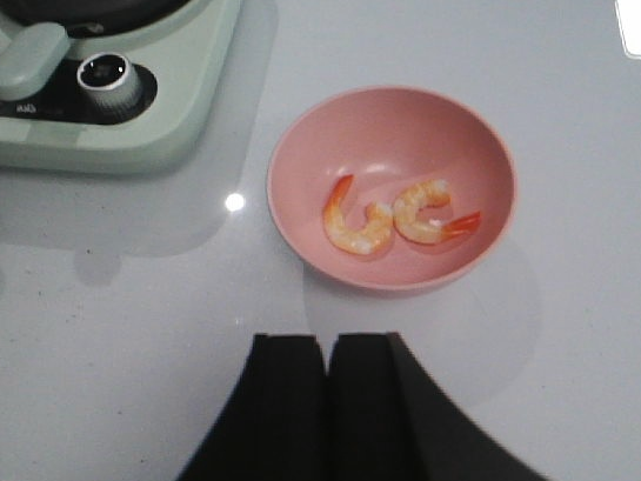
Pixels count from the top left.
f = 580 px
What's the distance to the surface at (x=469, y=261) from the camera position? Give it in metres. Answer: 0.300 metres
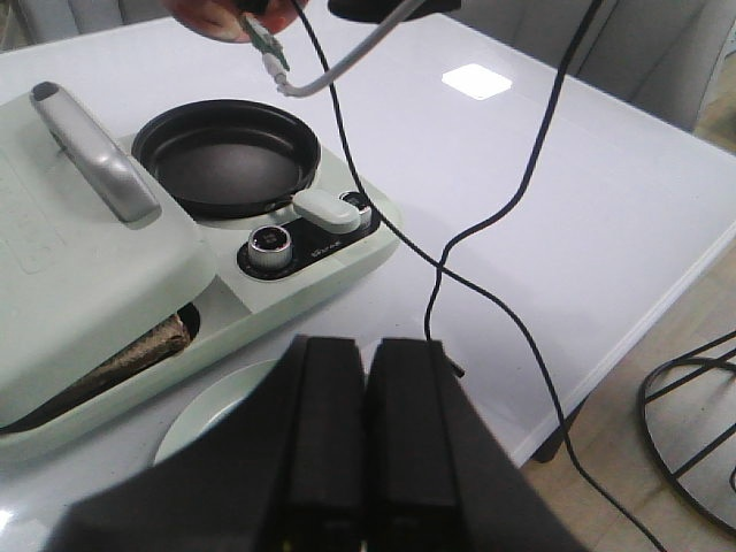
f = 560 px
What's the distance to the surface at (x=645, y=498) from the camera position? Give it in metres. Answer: 1.252 metres
